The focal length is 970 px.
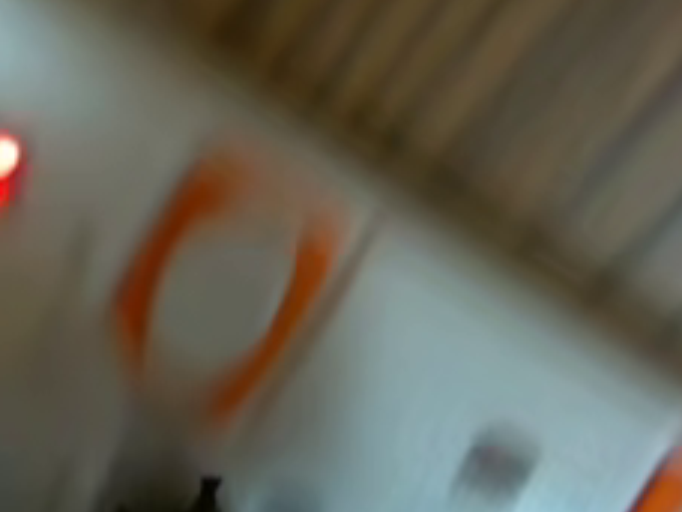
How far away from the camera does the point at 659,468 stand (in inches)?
3.91

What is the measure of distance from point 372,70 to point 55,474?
5.6cm

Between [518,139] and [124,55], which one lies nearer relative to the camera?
[124,55]

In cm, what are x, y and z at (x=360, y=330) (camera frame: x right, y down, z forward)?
(0.1, 0.7, 9.1)

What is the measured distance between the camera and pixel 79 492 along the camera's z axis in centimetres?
6.9

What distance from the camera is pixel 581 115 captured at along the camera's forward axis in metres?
0.11

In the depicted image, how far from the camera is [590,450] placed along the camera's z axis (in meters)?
0.10

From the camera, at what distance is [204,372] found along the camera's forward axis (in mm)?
91

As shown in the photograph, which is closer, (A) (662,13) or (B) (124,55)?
(B) (124,55)

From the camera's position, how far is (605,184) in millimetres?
110

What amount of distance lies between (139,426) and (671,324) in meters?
0.06

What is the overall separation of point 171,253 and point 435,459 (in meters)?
0.03

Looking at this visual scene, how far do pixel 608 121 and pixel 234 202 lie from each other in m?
0.04

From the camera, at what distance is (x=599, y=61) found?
105 mm

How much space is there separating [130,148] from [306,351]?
0.03 m

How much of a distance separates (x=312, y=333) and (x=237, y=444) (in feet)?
0.04

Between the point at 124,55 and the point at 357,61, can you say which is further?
the point at 357,61

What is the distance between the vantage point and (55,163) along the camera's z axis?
8.4cm

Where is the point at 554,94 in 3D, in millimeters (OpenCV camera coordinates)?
(22, -17, 106)

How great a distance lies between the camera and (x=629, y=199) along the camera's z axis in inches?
4.36

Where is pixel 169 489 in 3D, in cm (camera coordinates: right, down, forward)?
(-1.7, 2.3, 9.5)
